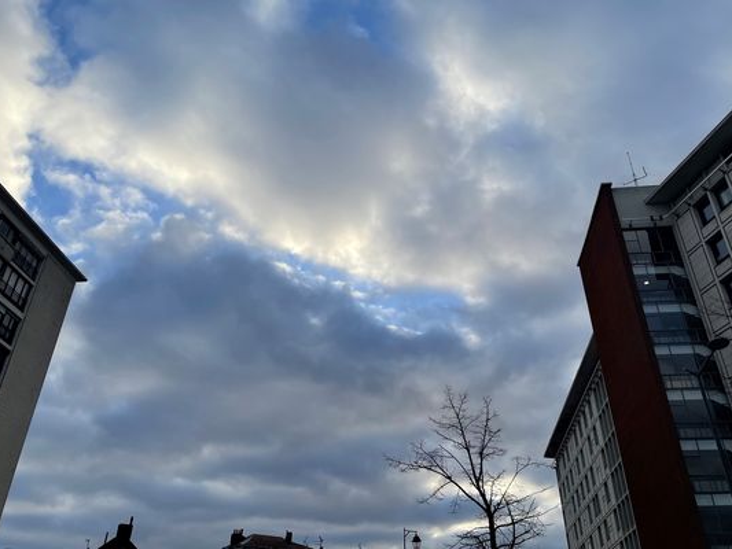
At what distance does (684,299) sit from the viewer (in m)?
42.3

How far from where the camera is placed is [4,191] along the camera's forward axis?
164 feet

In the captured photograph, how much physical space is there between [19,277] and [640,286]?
50072mm

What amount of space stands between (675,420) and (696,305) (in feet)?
28.8

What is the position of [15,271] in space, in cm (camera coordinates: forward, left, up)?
(5149, 2951, 29)

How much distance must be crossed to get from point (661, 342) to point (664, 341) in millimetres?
225

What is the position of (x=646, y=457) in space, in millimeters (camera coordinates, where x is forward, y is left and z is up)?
(41977, -19626, -12838)

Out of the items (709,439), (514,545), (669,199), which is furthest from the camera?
(669,199)

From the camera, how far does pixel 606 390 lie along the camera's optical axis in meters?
51.8

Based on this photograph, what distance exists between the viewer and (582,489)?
65.9m

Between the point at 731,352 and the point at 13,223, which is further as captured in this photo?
the point at 13,223

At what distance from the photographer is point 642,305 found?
4217 centimetres

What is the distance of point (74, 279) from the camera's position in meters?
60.5

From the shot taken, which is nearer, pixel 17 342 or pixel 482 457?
pixel 482 457

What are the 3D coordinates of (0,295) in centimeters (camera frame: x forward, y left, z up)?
(4895, 2926, -171)

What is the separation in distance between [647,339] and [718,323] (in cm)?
463

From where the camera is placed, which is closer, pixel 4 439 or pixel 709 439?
pixel 709 439

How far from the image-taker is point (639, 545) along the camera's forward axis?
46.8m

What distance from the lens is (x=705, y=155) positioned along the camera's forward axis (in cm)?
4184

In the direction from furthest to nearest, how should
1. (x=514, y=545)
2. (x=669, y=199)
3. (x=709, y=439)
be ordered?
1. (x=669, y=199)
2. (x=709, y=439)
3. (x=514, y=545)

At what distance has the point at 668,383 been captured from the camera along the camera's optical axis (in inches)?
1564

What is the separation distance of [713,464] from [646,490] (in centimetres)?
671

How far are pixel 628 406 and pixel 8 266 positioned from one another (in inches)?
1992
